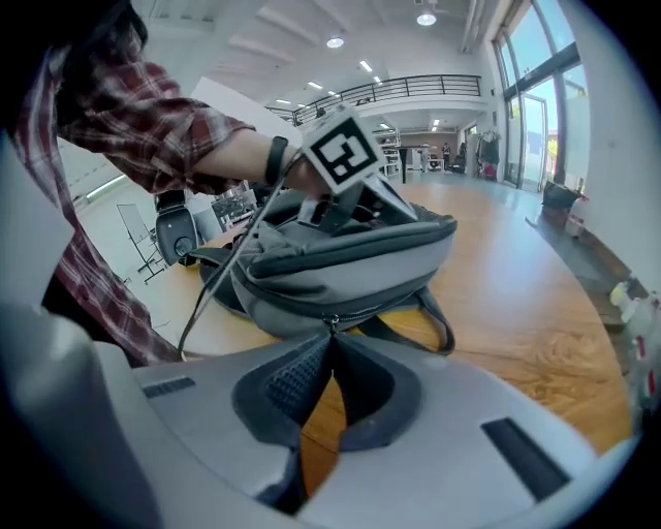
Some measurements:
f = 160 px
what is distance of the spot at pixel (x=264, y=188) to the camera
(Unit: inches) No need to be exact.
About 116 inches

